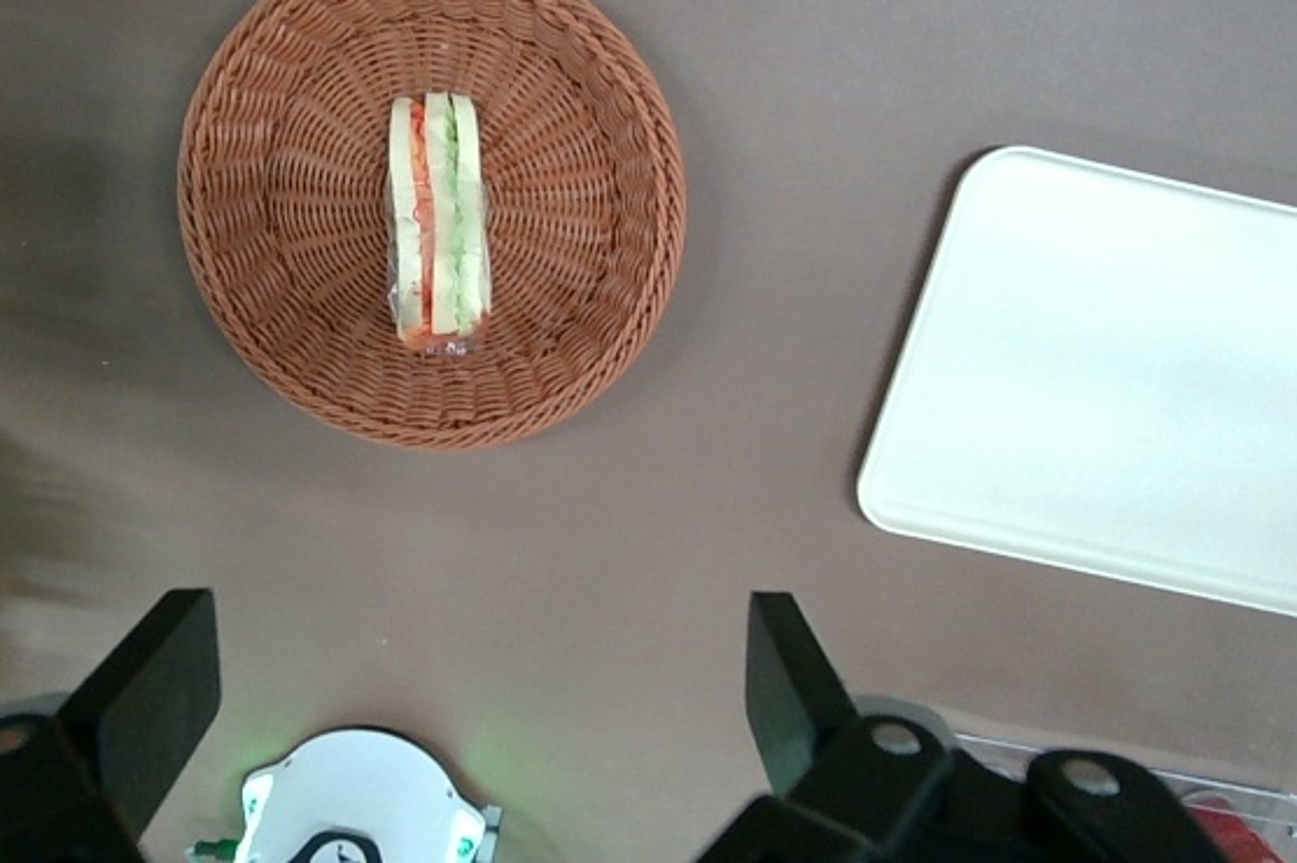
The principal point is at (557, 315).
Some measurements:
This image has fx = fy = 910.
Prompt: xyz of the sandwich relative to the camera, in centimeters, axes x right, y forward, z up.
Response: (-5.8, 46.7, 0.7)

